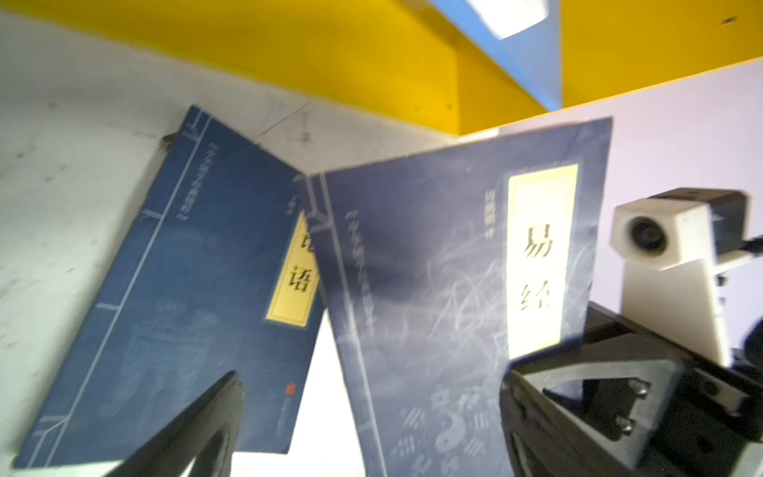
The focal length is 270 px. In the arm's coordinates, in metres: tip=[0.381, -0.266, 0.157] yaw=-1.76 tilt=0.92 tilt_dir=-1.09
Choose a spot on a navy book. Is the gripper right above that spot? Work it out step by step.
Navy book: at (208, 303)
Spot straight below the gripper: (239, 325)
Offset right in the picture ≈ -0.018 m
Offset up in the picture ≈ 0.015 m
Picture right, in the arm's axes = (cos(yaw), sin(yaw)) = (cos(-1.76), sin(-1.76)) = (-0.188, -0.982)
Picture up, in the arm's axes = (-sin(yaw), cos(yaw)) = (0.982, -0.188)
Move = offset right * picture right + offset up * picture up = -0.018 * (-0.188, -0.982) + 0.015 * (0.982, -0.188) = (0.018, 0.015) m
Goal = tip + move = (0.381, -0.266) + (0.018, 0.015) = (0.399, -0.251) m
Distance to move = sqrt(0.018^2 + 0.015^2) = 0.023 m
Lined up (within 0.02 m)? 0.023 >= 0.02, so no
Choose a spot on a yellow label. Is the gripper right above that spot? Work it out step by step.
Yellow label: at (541, 192)
Spot straight below the gripper: (239, 325)
Offset right in the picture ≈ 0.062 m
Offset up in the picture ≈ 0.068 m
Picture right, in the arm's axes = (cos(yaw), sin(yaw)) = (cos(-1.76), sin(-1.76)) = (-0.188, -0.982)
Picture up, in the arm's axes = (-sin(yaw), cos(yaw)) = (0.982, -0.188)
Move = offset right * picture right + offset up * picture up = 0.062 * (-0.188, -0.982) + 0.068 * (0.982, -0.188) = (0.055, -0.074) m
Goal = tip + move = (0.381, -0.266) + (0.055, -0.074) = (0.436, -0.340) m
Distance to move = sqrt(0.055^2 + (-0.074)^2) = 0.092 m
Lined up (within 0.02 m)? 0.092 >= 0.02, so no
